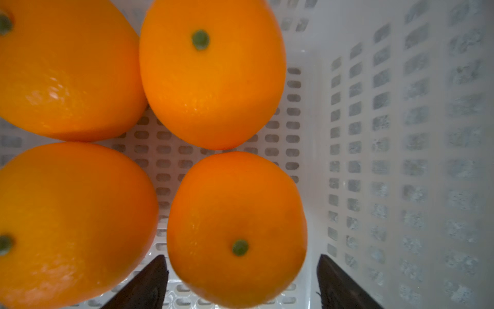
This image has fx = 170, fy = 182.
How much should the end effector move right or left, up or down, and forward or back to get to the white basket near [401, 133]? right by 7.1 centimeters; up by 6.5 centimeters; forward by 1.2 centimeters
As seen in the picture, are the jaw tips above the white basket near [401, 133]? no
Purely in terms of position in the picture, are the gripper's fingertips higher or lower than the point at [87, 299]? higher
